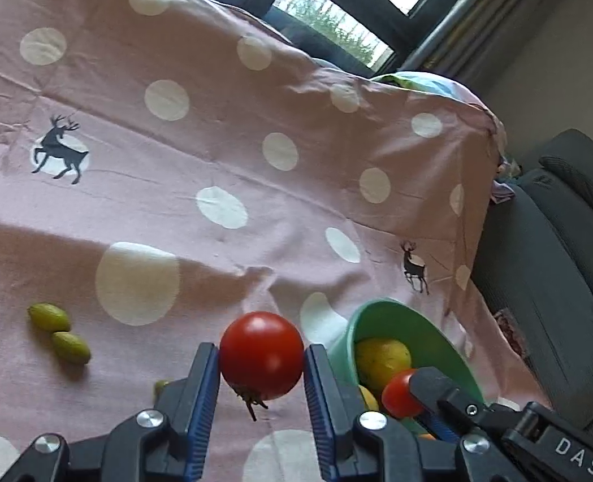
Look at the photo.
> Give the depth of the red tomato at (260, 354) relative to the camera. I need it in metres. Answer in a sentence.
The red tomato at (260, 354) sits about 0.116 m away.
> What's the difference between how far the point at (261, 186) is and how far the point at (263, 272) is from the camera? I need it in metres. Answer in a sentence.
I'd say 0.179 m.
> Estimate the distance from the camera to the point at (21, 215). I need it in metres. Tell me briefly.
0.201 m or so.
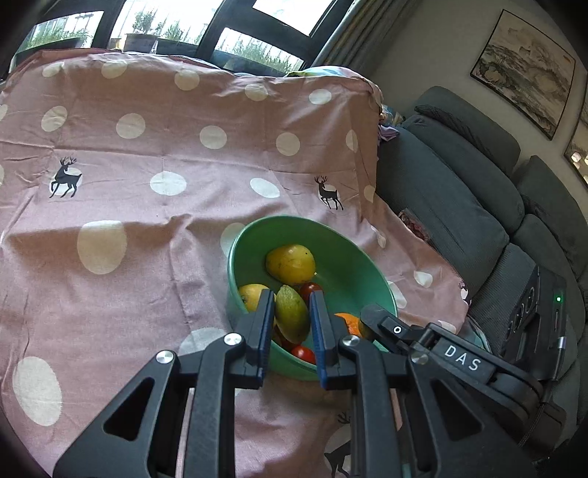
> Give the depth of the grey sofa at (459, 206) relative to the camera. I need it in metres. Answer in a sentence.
The grey sofa at (459, 206) sits about 0.610 m away.
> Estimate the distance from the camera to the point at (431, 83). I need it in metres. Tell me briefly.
0.858 m or so.
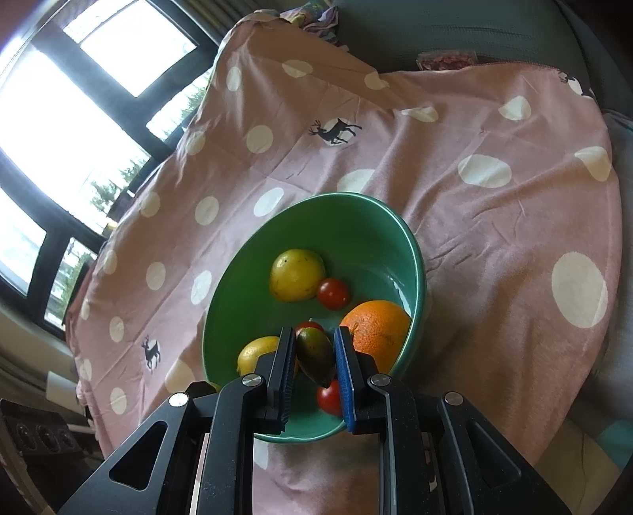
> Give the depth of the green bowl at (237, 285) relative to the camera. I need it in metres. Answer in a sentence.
The green bowl at (237, 285) sits about 0.250 m away.
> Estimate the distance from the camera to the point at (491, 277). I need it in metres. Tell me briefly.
0.164 m or so.
